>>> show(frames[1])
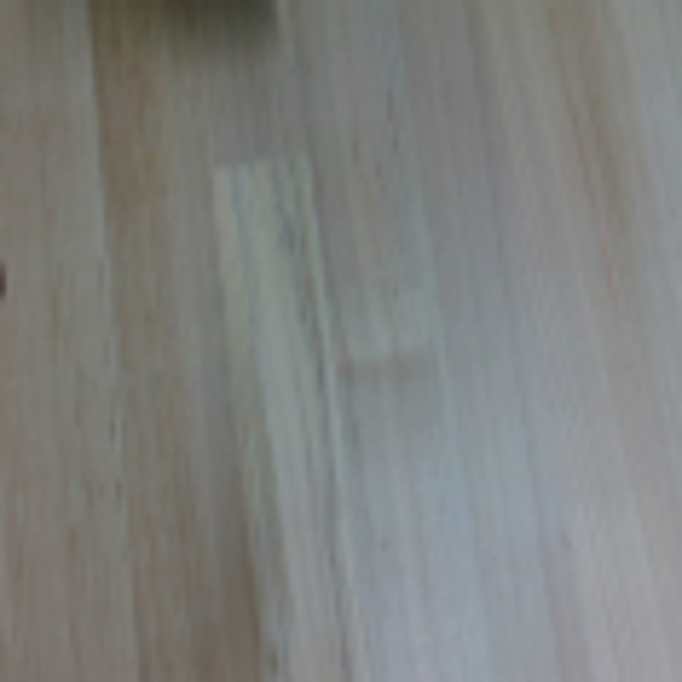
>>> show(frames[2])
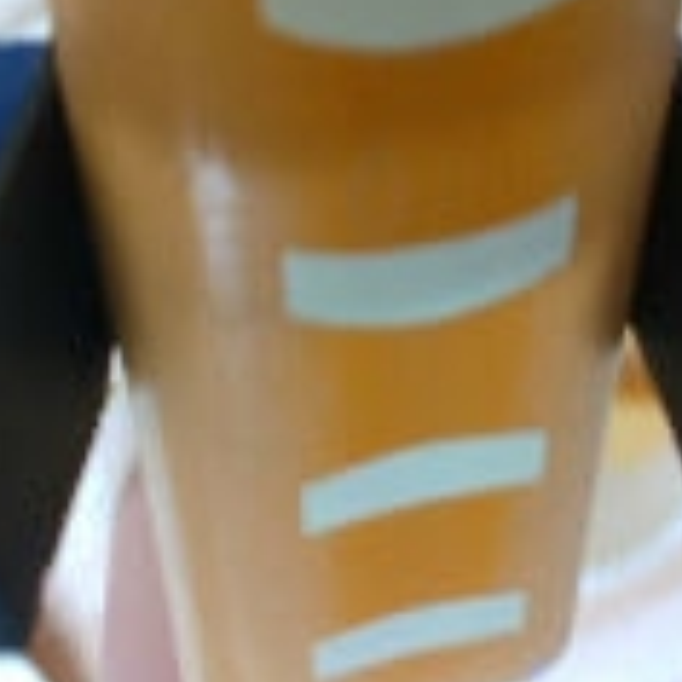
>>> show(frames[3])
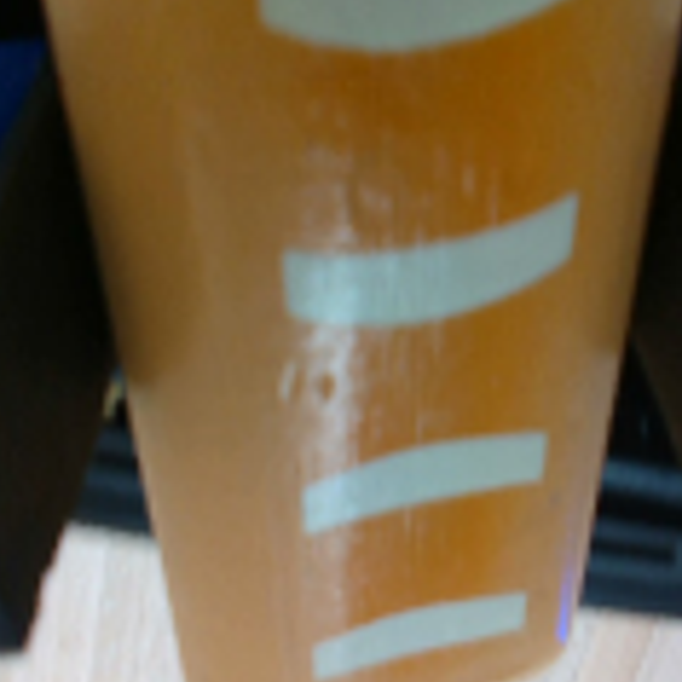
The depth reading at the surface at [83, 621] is 33.2 cm.
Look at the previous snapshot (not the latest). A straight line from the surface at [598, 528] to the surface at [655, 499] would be 2.5 cm long.
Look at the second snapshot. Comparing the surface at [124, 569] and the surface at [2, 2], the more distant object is the surface at [124, 569].
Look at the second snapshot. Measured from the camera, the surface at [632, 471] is 30.5 cm away.
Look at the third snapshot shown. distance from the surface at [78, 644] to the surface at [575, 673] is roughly 25.1 cm
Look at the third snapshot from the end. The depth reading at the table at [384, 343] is 22.6 cm.
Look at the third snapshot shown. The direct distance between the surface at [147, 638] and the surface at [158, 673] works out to 1.6 cm.
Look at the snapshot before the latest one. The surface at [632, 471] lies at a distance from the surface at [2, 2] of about 27.0 cm.
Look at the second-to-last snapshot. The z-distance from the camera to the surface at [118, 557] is 28.7 cm.
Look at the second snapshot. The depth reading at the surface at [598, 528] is 30.0 cm.
